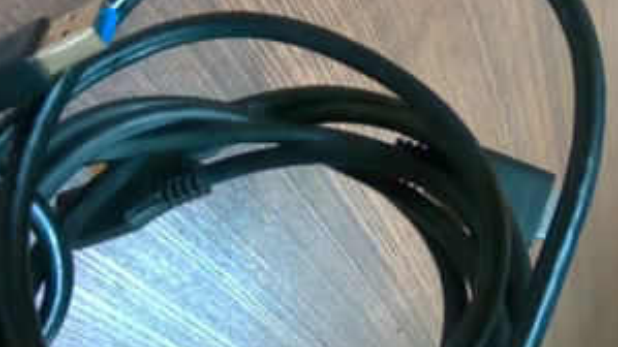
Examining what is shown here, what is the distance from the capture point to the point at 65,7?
0.647 ft

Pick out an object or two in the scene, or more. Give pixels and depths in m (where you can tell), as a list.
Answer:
- coiled cables [240,269]
- USB plug [44,46]: 0.140 m

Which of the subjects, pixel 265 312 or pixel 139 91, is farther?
pixel 265 312

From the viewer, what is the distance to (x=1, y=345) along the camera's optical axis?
130 millimetres

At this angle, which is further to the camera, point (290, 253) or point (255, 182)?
point (290, 253)

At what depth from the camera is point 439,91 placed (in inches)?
12.79

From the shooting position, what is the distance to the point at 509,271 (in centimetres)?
12.4

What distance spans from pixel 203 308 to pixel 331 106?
0.14 m

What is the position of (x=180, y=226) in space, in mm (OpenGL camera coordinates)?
(-44, -19, -249)

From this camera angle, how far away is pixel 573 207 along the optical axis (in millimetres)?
118

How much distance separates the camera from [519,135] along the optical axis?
0.40m

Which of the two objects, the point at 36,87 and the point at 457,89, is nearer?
the point at 36,87

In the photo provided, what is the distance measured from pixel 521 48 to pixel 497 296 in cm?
26.9

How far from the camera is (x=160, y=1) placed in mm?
214

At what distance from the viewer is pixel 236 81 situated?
0.24 meters

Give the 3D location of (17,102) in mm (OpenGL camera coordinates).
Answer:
(-53, 13, -142)

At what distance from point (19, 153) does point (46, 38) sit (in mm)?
22

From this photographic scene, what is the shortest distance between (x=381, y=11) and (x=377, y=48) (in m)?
0.01
